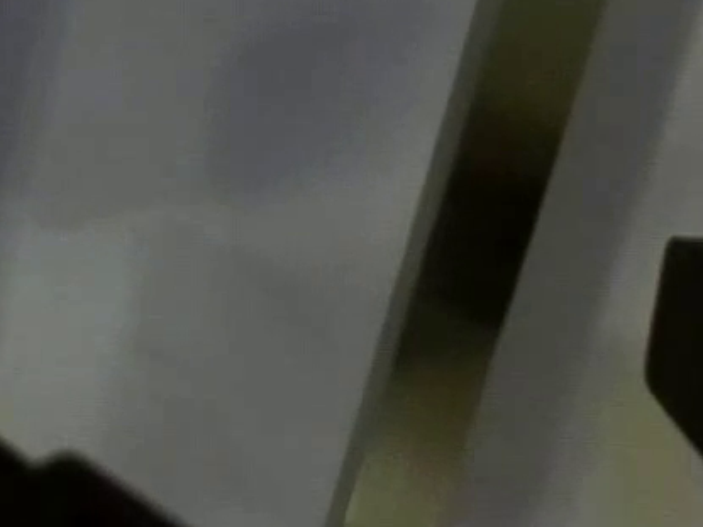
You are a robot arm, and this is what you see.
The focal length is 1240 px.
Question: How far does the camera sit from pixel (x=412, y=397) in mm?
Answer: 177mm.

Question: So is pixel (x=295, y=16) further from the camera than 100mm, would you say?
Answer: Yes.

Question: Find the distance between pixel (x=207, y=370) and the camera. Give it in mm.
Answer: 182mm.

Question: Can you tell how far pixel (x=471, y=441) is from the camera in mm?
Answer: 180mm.

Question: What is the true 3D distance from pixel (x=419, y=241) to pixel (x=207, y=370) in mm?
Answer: 36mm.

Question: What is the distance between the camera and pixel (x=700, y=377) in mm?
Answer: 161mm.

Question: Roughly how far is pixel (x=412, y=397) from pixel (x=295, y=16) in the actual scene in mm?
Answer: 54mm.

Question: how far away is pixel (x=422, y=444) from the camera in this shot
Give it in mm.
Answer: 179mm.

